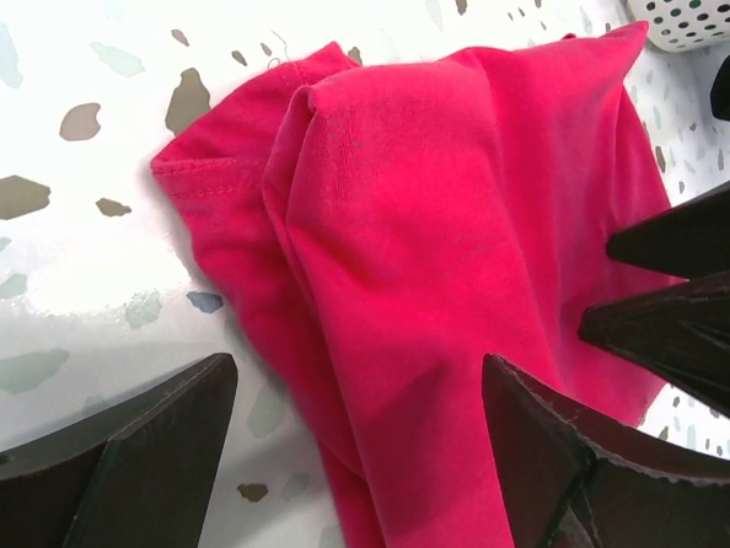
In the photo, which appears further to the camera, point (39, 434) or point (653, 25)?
point (653, 25)

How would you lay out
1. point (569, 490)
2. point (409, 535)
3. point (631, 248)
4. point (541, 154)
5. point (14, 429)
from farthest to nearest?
point (631, 248), point (541, 154), point (409, 535), point (14, 429), point (569, 490)

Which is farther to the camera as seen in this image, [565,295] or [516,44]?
[516,44]

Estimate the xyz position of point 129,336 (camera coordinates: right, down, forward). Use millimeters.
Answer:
(-68, 18, 140)

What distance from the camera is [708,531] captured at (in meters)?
0.049

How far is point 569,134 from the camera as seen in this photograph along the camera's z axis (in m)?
0.209

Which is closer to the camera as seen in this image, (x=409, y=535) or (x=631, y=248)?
(x=409, y=535)

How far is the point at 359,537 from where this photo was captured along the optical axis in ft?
0.540

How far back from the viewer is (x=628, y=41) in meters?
0.239

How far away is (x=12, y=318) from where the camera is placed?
0.126 meters

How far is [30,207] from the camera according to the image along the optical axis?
5.15 inches

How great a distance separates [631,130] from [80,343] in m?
0.268

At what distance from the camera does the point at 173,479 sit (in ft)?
0.338

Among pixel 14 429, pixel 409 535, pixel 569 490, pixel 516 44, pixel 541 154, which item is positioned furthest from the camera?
pixel 516 44

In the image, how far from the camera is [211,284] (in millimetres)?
154

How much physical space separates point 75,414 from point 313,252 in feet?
0.255

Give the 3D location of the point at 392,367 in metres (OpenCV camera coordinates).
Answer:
(0.008, 0.029, 0.145)

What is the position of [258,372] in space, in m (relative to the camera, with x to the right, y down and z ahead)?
(-0.035, 0.033, 0.159)

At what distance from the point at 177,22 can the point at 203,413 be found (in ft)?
0.410

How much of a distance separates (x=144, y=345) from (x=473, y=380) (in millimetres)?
102

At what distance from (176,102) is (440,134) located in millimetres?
85

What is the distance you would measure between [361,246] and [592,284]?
144mm

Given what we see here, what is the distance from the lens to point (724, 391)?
0.158 meters
